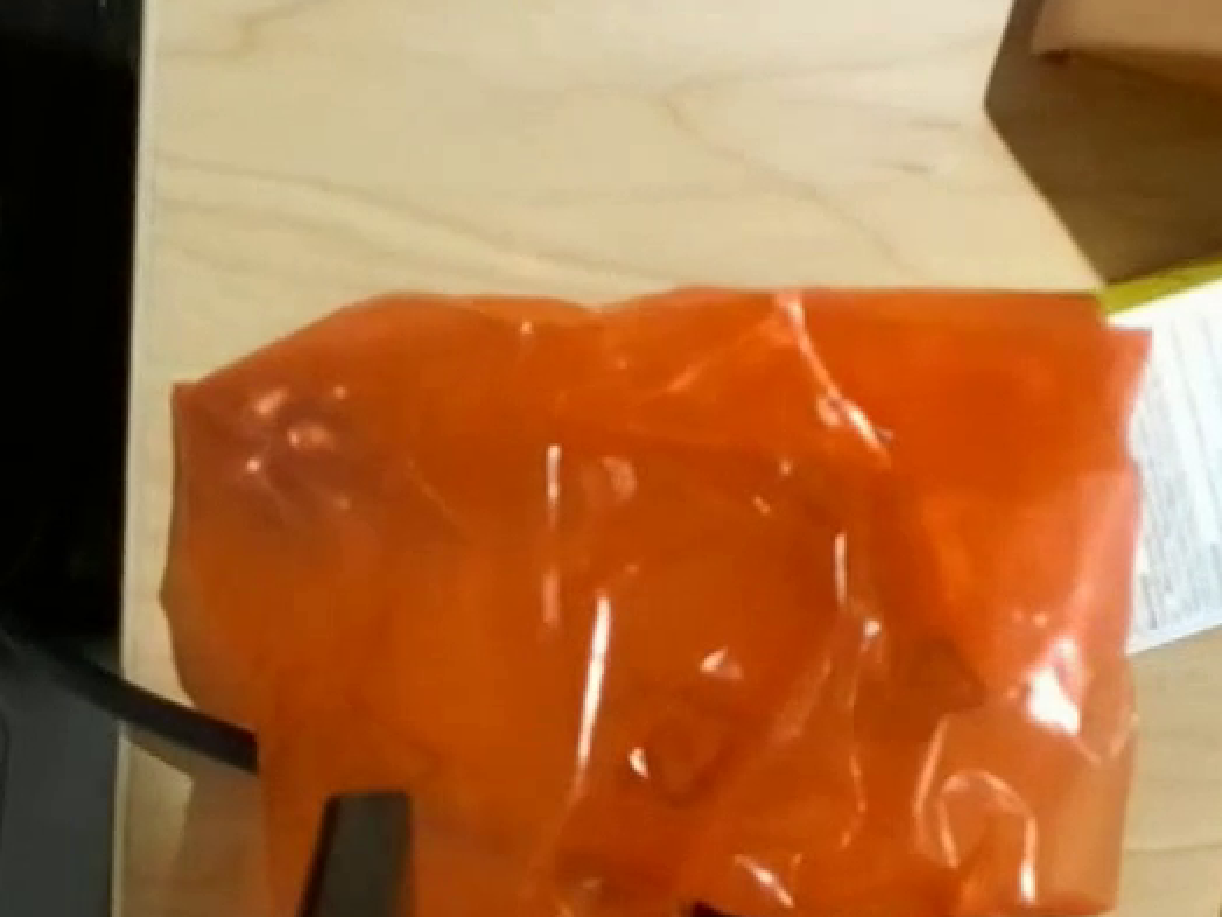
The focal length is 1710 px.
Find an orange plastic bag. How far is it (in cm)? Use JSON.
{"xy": [654, 572], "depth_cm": 23.5}
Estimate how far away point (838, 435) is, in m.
0.243
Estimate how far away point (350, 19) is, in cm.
26.6
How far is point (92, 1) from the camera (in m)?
0.757
